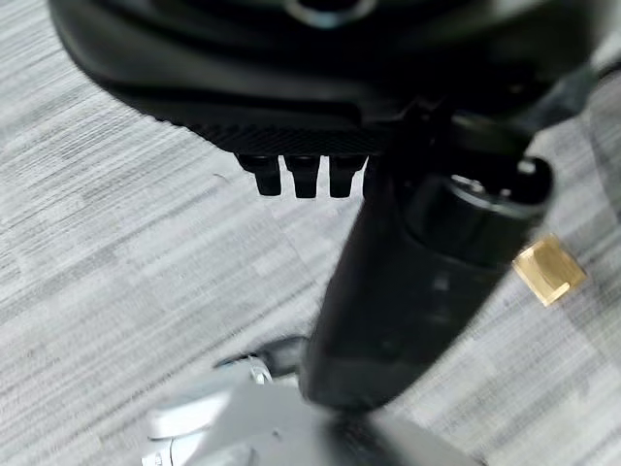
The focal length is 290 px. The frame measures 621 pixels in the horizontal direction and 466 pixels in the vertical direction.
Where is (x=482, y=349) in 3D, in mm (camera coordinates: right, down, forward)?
(311, 204, 585)

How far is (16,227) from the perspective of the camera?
60.1cm

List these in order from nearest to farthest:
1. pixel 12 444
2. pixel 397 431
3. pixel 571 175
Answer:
pixel 397 431 < pixel 12 444 < pixel 571 175

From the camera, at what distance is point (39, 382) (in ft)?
1.774

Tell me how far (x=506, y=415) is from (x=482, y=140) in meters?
0.689

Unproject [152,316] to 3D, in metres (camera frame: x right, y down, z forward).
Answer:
(-0.334, 0.139, 0.574)

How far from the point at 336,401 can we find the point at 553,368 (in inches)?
27.26

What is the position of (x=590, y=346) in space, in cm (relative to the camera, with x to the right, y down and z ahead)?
(53.2, 20.1, 59.1)

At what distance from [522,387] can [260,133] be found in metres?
0.706

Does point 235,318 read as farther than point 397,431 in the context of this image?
Yes

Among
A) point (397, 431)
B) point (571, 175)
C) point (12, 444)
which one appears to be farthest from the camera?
point (571, 175)

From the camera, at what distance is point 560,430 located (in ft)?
1.814

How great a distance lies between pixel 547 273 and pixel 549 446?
328 millimetres

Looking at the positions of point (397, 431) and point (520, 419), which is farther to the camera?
point (520, 419)

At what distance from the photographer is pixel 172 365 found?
0.555 m

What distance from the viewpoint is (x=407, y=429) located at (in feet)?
0.430

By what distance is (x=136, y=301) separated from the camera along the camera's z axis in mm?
579

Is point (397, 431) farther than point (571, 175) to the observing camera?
No

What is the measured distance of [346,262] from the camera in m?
0.064

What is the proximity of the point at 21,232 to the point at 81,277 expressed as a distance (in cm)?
16.6

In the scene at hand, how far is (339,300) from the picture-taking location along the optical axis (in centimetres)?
6.6

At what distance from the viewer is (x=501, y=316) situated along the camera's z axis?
601 mm

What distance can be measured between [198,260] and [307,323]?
0.255 meters
